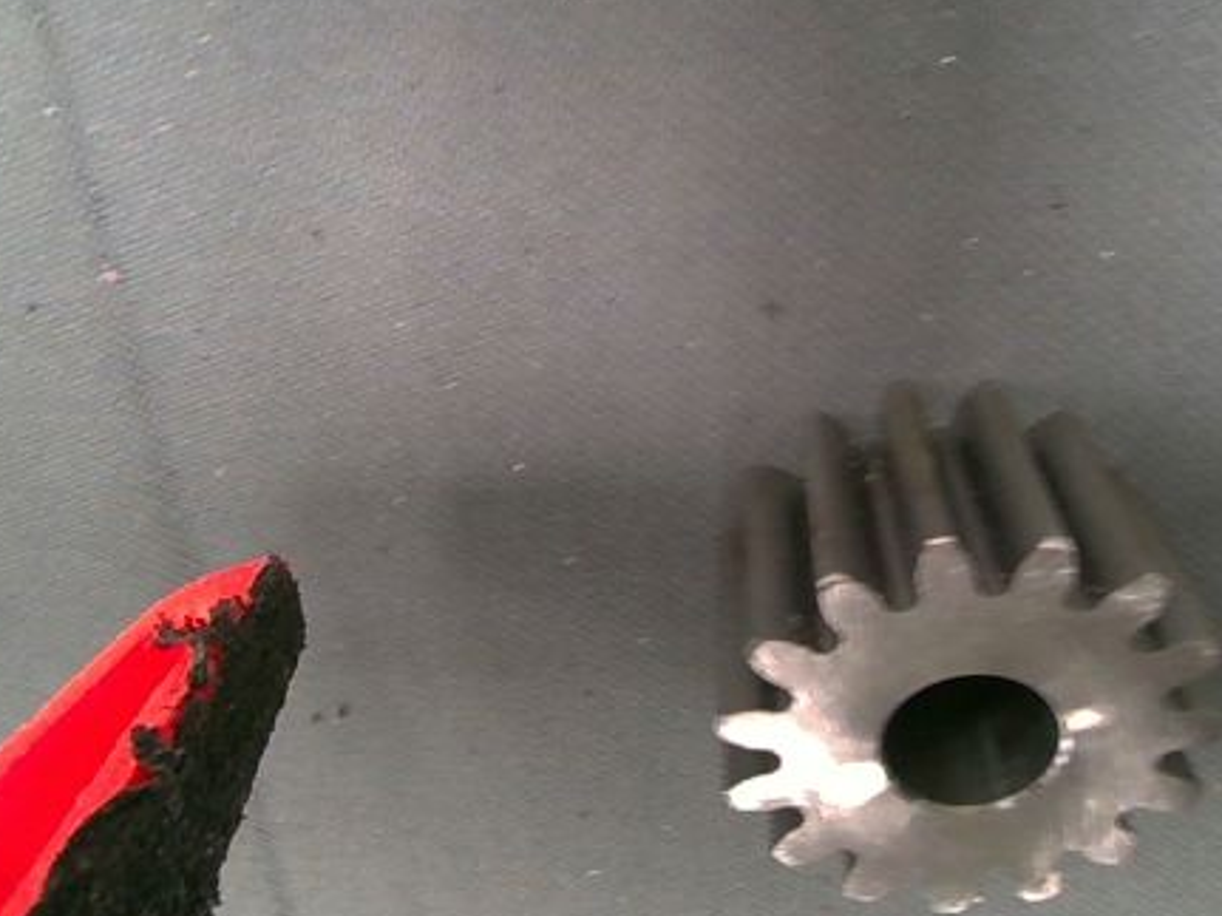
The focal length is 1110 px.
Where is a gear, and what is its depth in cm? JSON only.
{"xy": [968, 730], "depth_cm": 9.4}
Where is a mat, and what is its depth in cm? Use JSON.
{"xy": [630, 92], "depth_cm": 9.0}
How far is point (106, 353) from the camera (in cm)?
10.1
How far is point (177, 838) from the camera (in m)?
0.073
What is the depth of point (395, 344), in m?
0.100
